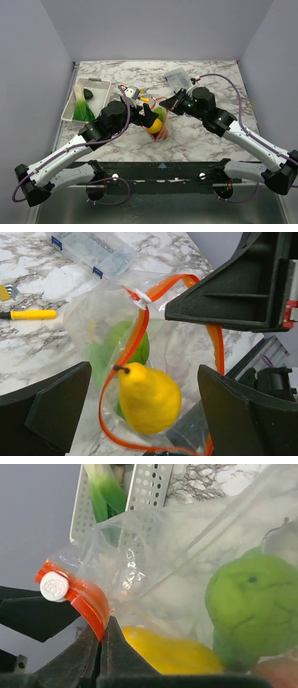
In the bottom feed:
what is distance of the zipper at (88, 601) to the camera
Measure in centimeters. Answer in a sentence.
From where the picture was taken, the zipper at (88, 601) is about 11.7 centimeters away.
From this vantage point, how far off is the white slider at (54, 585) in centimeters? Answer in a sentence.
From the lens, the white slider at (54, 585) is about 12.1 centimeters away.
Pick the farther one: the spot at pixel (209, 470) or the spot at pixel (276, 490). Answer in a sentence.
Of the spot at pixel (209, 470) and the spot at pixel (276, 490), the one with the larger depth is the spot at pixel (209, 470).
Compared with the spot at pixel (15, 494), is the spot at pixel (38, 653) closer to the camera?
No.
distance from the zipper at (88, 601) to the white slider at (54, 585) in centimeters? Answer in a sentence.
The segment joining the zipper at (88, 601) and the white slider at (54, 585) has a length of 1.7 centimeters.
